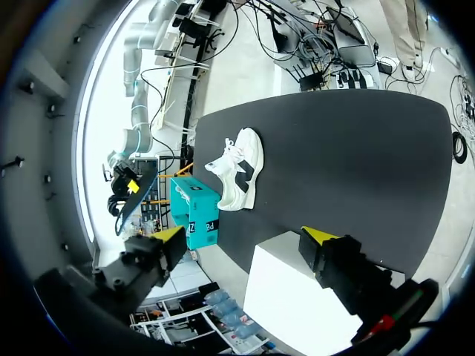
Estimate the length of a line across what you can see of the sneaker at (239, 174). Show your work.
Physical size: about 25.4 cm
Opposite edges: (228, 139), (250, 208)
Size in the image = sqrt((250 - 228)^2 + (208 - 139)^2) = 72 px
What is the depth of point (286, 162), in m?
0.44
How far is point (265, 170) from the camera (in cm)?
50.8
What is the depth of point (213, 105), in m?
2.44
